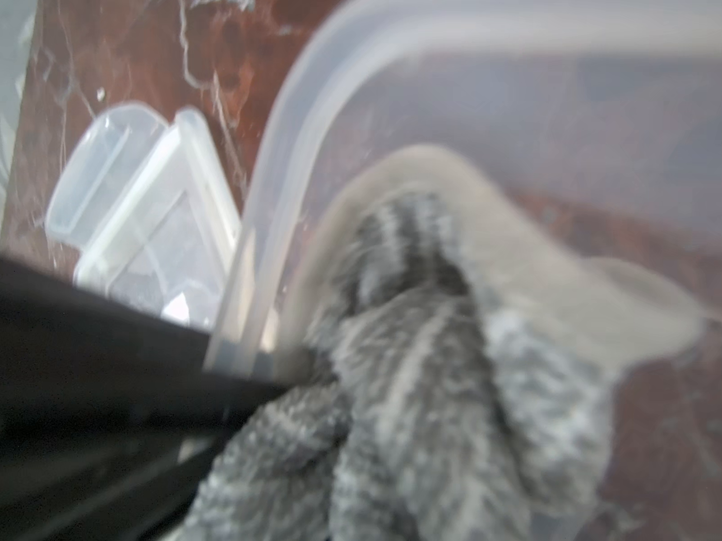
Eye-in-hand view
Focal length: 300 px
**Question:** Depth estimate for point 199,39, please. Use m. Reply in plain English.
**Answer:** It's 0.176 meters away.

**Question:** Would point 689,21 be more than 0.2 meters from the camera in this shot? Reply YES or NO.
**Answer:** NO

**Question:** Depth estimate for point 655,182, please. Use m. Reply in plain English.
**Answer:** Roughly 0.076 meters.

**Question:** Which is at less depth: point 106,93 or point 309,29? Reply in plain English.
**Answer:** Pretty sure it's point 309,29.

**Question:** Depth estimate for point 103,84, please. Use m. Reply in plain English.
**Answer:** Roughly 0.234 meters.

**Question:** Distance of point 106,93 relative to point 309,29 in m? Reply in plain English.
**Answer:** 0.190 meters or so.

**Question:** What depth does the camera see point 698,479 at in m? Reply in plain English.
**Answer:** It's roughly 0.072 meters from the lens.

